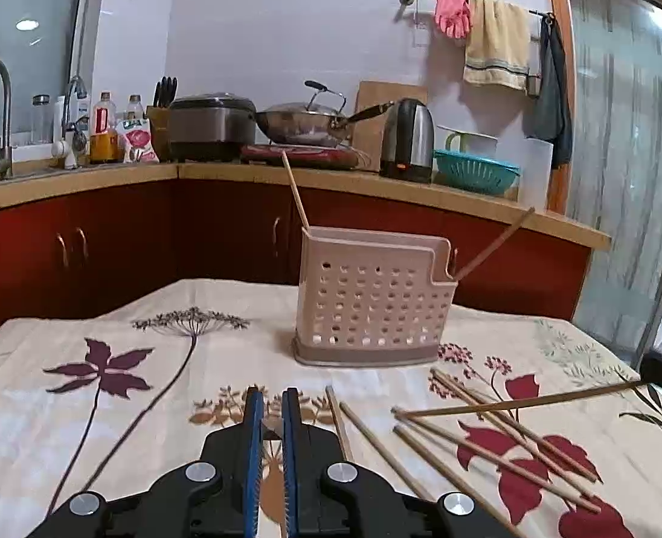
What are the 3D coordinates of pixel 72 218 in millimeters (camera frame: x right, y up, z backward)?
(-536, 123, -644)

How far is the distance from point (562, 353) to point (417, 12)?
1260 mm

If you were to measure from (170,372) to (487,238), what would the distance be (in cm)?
69.7

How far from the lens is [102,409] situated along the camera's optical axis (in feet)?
0.911

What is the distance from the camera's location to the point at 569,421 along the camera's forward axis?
1.143ft

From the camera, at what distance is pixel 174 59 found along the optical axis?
147.6 centimetres

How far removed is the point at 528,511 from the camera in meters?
0.228

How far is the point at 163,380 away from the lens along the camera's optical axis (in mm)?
340

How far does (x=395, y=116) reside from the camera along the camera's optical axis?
91.0cm

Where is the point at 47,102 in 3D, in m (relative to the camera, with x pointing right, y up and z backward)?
(-0.993, 0.658, -0.972)

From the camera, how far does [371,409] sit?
34.9 cm

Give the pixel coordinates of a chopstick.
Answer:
(520, 403)

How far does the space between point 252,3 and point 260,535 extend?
177.1 cm

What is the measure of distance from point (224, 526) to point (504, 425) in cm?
36.9

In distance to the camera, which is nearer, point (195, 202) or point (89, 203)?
point (89, 203)

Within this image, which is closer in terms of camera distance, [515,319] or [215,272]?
[515,319]

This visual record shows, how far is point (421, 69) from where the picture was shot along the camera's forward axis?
1.221 metres

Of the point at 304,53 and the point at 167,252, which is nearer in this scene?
the point at 167,252

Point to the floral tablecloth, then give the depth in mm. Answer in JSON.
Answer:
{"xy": [31, 402], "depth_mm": 257}
